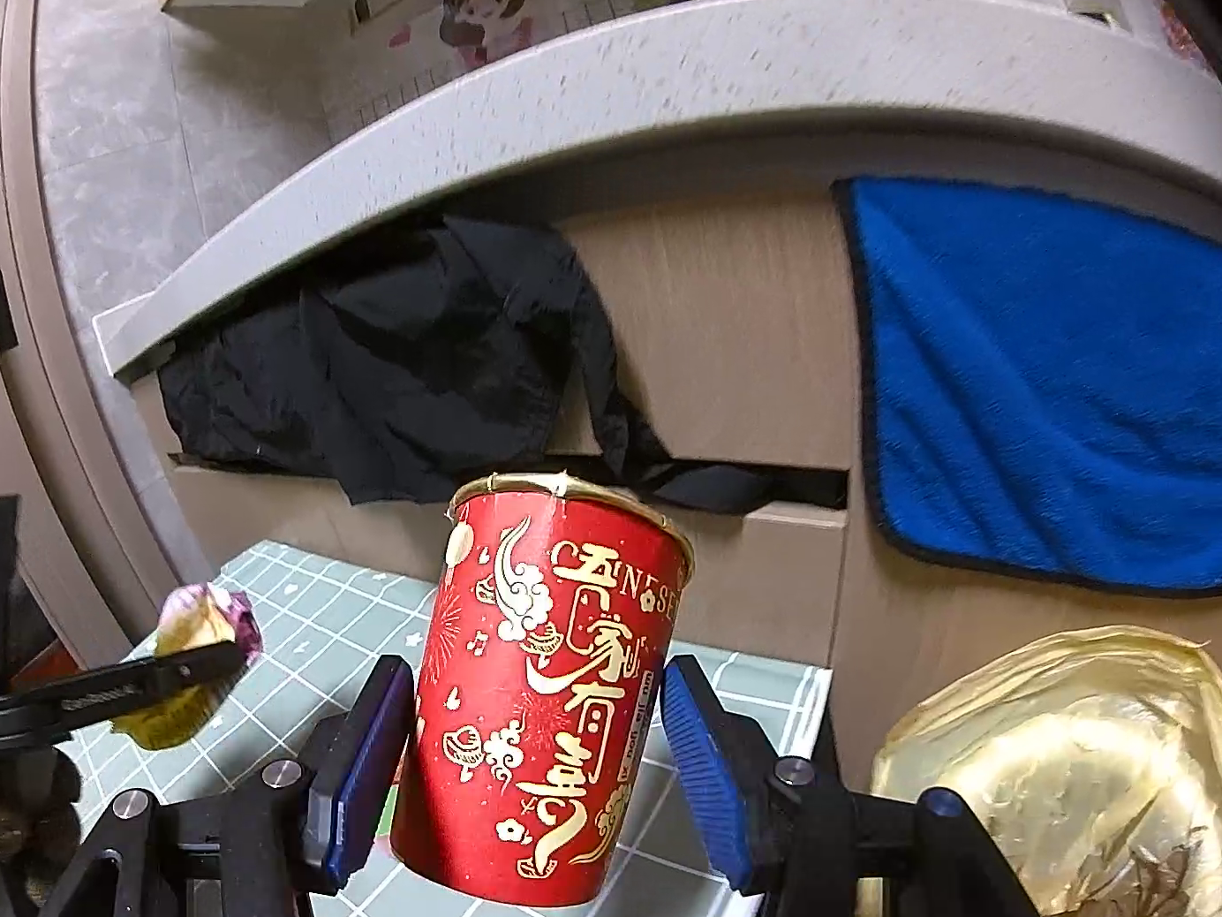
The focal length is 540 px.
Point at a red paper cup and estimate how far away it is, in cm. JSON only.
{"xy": [561, 585], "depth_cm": 9.9}
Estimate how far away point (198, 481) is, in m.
0.67
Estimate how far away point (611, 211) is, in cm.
21.7
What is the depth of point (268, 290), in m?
0.37
